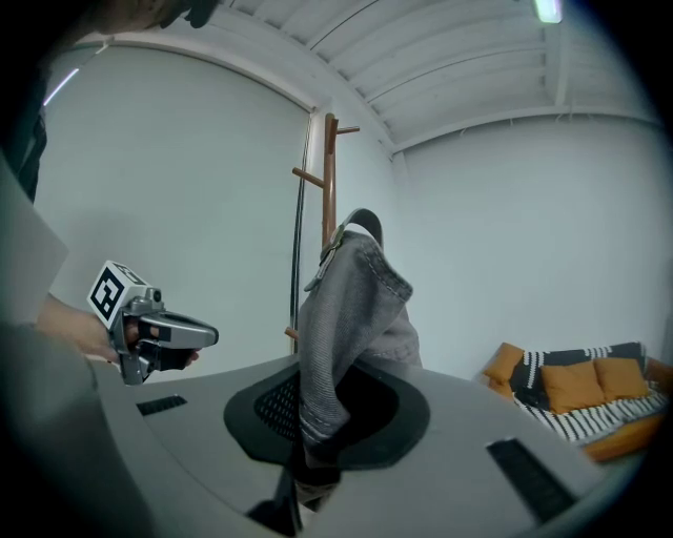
What's the z-distance of the spot at pixel (256, 322) from the camera?
approximately 69.0 centimeters
The coat stand at (329, 167) to the spot at pixel (434, 322), how far?
approximately 141.2 centimeters
depth check: the coat stand at (329, 167) beyond the spot at pixel (413, 264)? Reply YES or NO.
NO
Kindly provide the distance between the spot at pixel (231, 242) and the spot at pixel (302, 161).
approximately 69.2 centimeters
Compare the spot at pixel (434, 322) with the spot at pixel (231, 242): which one is closer to the camera?
the spot at pixel (231, 242)
Is the spot at pixel (302, 161) less than 200 centimeters out from the lens? Reply YES or NO.
YES
The spot at pixel (261, 319) is how far from the camera?
approximately 71.0 centimeters
